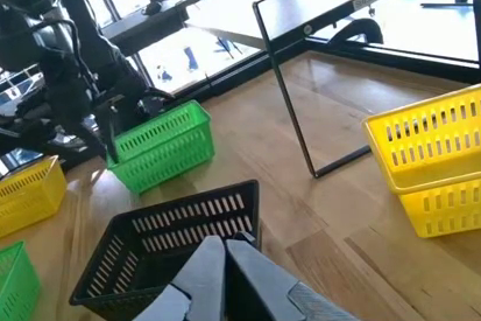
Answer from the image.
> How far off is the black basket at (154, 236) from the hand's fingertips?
27.8 centimetres
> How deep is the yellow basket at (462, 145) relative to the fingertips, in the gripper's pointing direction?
21.6 centimetres
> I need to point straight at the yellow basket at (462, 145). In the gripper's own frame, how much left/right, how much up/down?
Right 22.3 centimetres, down 2.5 centimetres
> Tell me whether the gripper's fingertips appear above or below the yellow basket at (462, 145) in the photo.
Below
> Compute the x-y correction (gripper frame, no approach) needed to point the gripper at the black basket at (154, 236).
Left 4.7 centimetres, down 12.6 centimetres
